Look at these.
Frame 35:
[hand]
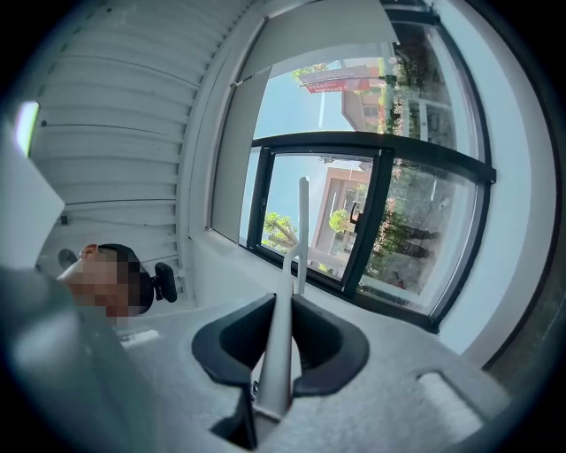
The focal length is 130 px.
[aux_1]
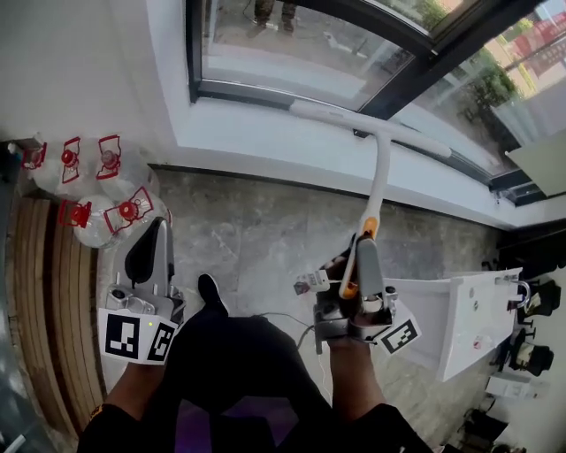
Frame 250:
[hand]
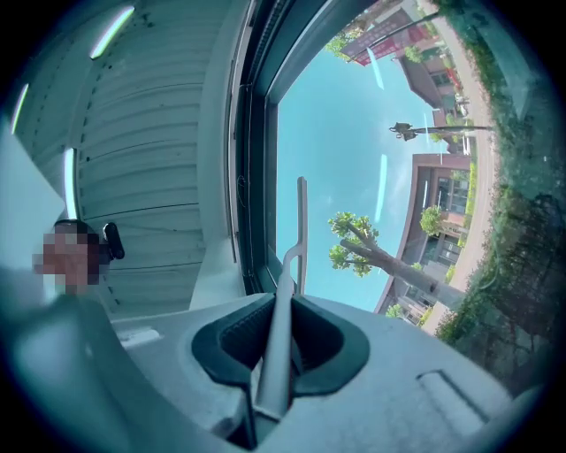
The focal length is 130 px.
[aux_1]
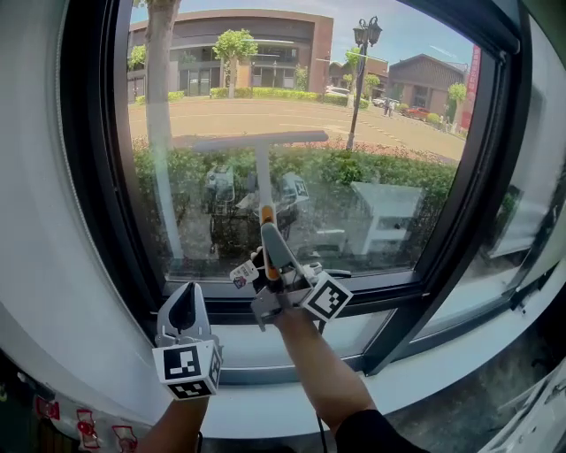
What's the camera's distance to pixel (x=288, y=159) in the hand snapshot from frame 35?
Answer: about 917 millimetres
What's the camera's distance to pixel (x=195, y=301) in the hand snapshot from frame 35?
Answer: about 1551 millimetres
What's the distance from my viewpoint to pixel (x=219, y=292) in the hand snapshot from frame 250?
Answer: about 507 millimetres
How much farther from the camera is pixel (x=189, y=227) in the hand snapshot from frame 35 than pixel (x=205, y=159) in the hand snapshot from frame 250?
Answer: 282 millimetres
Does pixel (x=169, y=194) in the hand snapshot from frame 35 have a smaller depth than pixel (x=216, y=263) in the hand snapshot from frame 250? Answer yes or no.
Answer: no
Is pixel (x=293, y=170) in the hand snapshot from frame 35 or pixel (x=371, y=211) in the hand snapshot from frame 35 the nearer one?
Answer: pixel (x=371, y=211) in the hand snapshot from frame 35
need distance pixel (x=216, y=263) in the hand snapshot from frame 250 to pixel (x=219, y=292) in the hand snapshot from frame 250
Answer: about 264 millimetres
